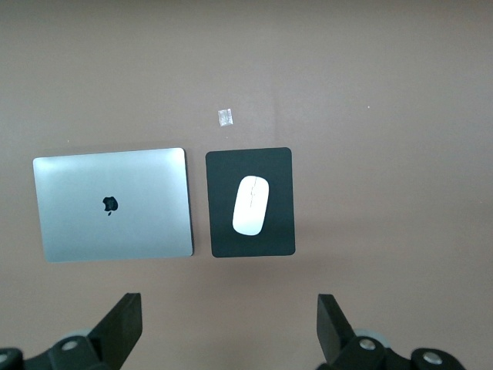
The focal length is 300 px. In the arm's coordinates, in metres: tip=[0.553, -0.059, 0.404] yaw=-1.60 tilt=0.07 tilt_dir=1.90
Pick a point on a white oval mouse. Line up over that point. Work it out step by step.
White oval mouse: pixel (251, 206)
Spot straight below the gripper: (258, 197)
Offset right in the image: about -0.014 m
Offset up in the image: about -0.016 m
Image right, in the arm's axes = (cos(yaw), sin(yaw)) = (cos(-1.60), sin(-1.60)) = (-0.029, -1.000)
Image up, in the arm's axes = (-sin(yaw), cos(yaw)) = (1.000, -0.029)
Move = offset right * image right + offset up * image up = -0.014 * (-0.029, -1.000) + (-0.016) * (1.000, -0.029) = (-0.016, 0.014) m
Target = tip + move = (0.553, -0.059) + (-0.016, 0.014) = (0.537, -0.045) m
Length of the move = sqrt((-0.016)^2 + 0.014^2) = 0.021 m
Lined up to begin with (within 0.02 m)? 0.021 >= 0.02, so no
